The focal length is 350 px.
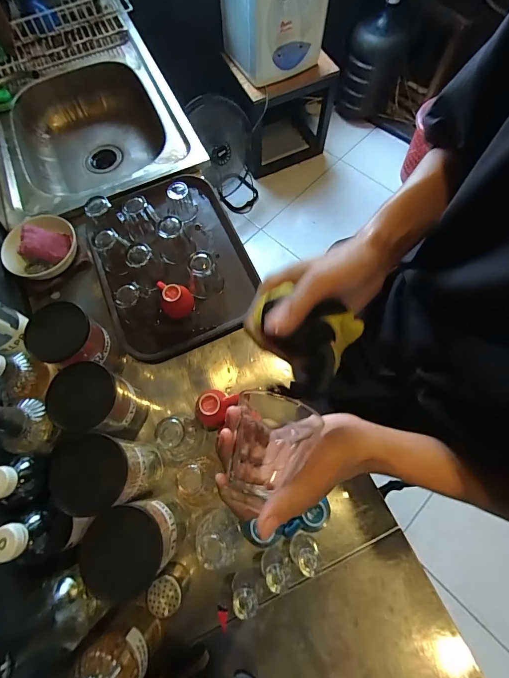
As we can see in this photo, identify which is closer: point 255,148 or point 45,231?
point 45,231

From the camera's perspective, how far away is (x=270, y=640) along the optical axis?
1.804ft

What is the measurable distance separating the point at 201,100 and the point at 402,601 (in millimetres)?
1517

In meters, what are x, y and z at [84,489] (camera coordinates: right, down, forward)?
(-0.209, 0.181, 0.432)

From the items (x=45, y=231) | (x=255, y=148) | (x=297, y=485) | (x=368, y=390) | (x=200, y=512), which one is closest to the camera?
(x=297, y=485)

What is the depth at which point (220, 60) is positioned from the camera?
54.80 inches

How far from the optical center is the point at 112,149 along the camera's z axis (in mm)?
982

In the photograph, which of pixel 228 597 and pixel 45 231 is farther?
pixel 45 231

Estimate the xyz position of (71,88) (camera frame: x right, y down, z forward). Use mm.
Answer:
(-563, -772, 973)

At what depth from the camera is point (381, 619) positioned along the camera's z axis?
547mm

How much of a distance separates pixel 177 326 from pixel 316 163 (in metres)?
1.494

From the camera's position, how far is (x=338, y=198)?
1.780m

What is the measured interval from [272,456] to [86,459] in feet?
0.863

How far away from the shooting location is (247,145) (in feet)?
5.022

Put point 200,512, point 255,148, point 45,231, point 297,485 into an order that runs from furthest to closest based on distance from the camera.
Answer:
1. point 255,148
2. point 45,231
3. point 200,512
4. point 297,485

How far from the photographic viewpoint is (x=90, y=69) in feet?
3.072

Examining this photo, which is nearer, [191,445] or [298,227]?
[191,445]

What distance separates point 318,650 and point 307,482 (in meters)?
0.420

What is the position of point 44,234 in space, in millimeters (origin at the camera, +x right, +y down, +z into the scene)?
(-436, -218, 677)

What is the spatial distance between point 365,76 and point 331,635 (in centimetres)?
213.3

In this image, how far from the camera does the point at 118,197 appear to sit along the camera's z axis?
0.762m

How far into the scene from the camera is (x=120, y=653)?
0.406m

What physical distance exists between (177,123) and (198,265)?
462mm
